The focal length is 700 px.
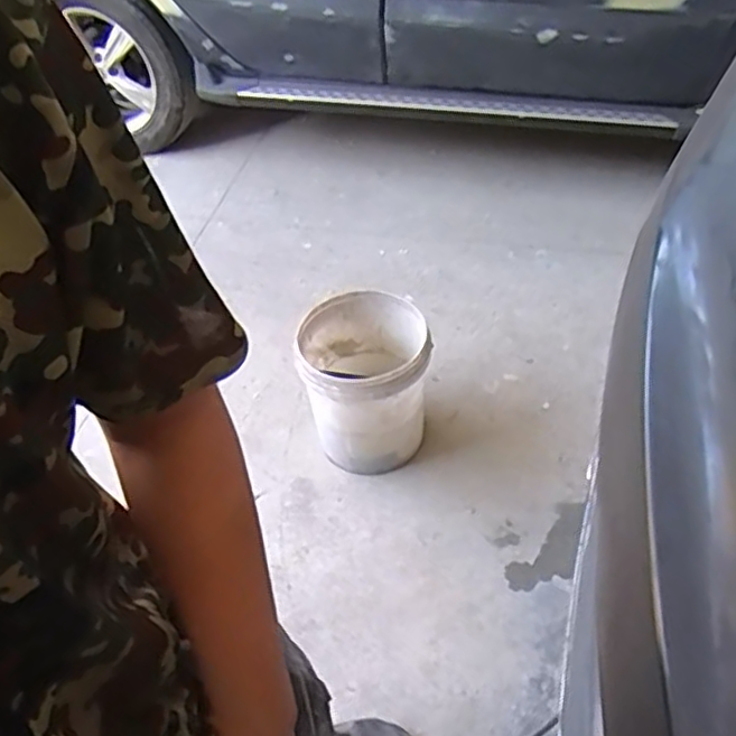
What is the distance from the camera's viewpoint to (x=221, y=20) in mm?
2242

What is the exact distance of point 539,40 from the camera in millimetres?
1963

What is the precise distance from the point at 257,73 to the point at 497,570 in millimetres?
1760

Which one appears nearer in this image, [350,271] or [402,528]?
[402,528]

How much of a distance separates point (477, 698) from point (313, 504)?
1.730ft

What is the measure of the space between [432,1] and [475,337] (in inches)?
38.05

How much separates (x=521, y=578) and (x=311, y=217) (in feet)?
4.437

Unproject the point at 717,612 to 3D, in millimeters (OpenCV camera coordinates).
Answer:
(194, 136, 385)

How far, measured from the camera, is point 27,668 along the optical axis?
313 mm

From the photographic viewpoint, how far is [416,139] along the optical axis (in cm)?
243.1

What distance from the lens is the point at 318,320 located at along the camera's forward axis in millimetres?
1580

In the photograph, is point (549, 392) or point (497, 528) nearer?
point (497, 528)

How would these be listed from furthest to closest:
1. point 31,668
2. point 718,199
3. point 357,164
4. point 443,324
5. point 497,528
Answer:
point 357,164, point 443,324, point 497,528, point 718,199, point 31,668

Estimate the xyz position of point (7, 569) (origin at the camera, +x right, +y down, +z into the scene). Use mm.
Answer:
(-141, 79, 271)

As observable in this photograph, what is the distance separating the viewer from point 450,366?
1.824 m

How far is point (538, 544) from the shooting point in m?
1.469

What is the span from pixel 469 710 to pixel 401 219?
4.899 feet

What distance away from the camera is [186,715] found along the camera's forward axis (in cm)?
49.4

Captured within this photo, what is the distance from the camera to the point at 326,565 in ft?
4.817

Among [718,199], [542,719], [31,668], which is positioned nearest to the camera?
[31,668]

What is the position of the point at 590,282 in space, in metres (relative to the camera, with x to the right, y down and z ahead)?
(0.624, -0.238, 1.954)

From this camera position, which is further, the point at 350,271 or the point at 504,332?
the point at 350,271

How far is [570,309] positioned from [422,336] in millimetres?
579
